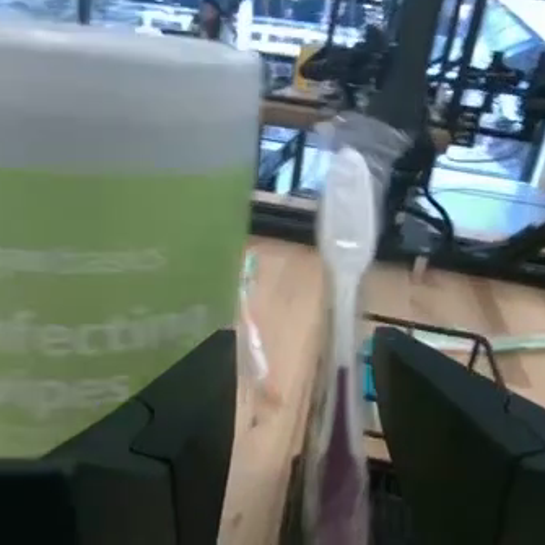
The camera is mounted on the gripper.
Q1. Which direction should the gripper move sideways to line up with the toothbrush at pixel x=347, y=225?
A1. right

Q2. Which horizontal direction does the toothbrush at pixel x=347, y=225 take toward the lime-green wipes canister at pixel x=75, y=129 in this image, right or left?
A2. left

Q3. in the photo, does the toothbrush at pixel x=347, y=225 have to go down or up to get to the lime-green wipes canister at pixel x=75, y=129?
A3. up

